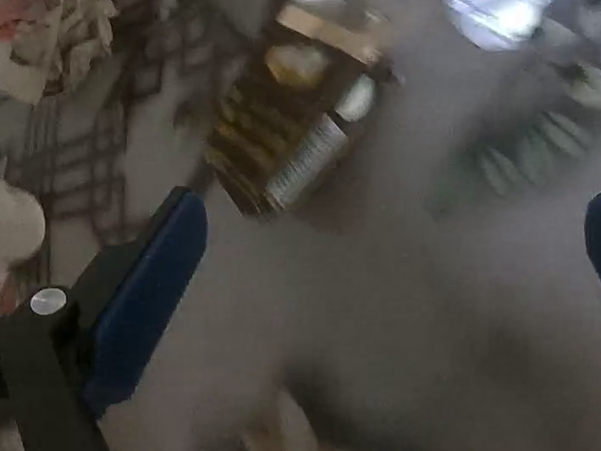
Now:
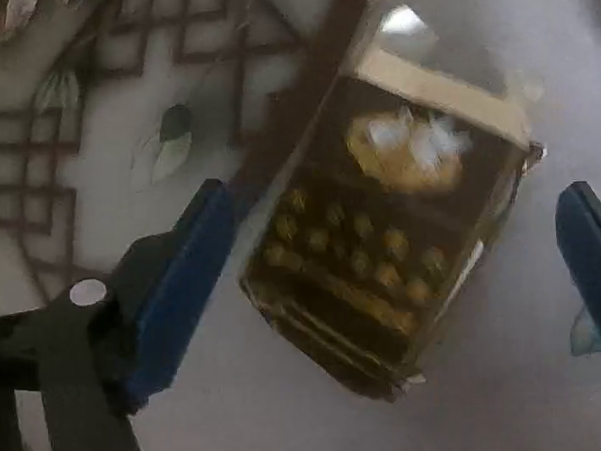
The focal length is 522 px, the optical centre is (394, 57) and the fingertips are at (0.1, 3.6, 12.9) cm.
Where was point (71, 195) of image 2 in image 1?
[122, 180]
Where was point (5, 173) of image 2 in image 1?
[80, 179]
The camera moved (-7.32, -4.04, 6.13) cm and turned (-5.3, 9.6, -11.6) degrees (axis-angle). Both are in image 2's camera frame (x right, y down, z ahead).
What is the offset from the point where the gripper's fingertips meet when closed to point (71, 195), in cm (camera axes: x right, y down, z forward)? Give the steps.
In image 1: (122, 180)
Lens distortion: too large to triangulate
Depth by eye ≈ 15.5 cm
Right of the camera ≈ -11.5 cm
Down from the camera ≈ 4.9 cm
From the fingertips = (right, down, depth) - fingertips = (-11.5, 4.9, 15.5) - (0.1, 3.6, 12.9) = (-11.6, 1.3, 2.6) cm
If I closed now, would that point be between the fingertips? no
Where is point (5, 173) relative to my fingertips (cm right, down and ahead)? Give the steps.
In image 1: (80, 179)
Lens distortion: too large to triangulate
Depth by eye ≈ 16.3 cm
Right of the camera ≈ -15.7 cm
Down from the camera ≈ 4.7 cm
From the fingertips = (right, down, depth) - fingertips = (-15.7, 4.7, 16.3) - (0.1, 3.6, 12.9) = (-15.8, 1.1, 3.4) cm
If I closed now, would that point be between the fingertips? no
